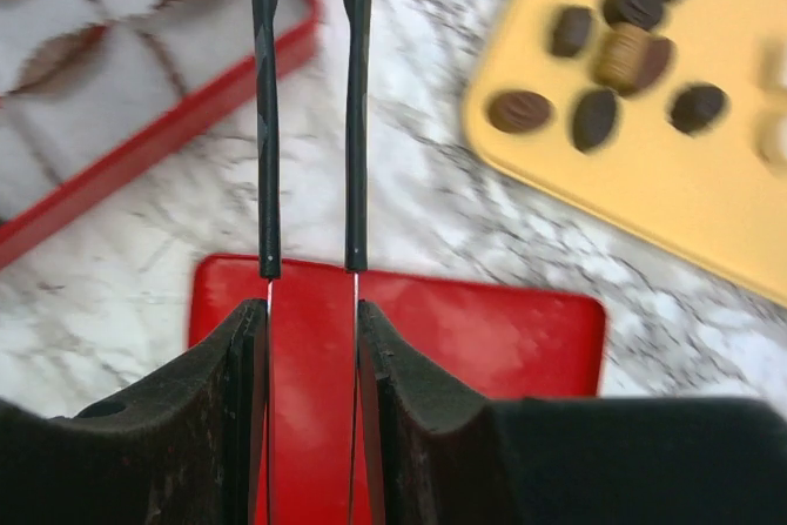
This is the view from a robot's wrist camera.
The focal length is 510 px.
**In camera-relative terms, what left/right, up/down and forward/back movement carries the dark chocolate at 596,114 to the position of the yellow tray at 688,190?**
Right by 0.068 meters, down by 0.040 meters, forward by 0.022 meters.

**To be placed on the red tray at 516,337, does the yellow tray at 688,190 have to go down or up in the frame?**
Down.

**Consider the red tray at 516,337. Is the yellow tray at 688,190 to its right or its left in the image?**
Right.

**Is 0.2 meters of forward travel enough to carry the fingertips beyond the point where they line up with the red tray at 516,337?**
Yes.

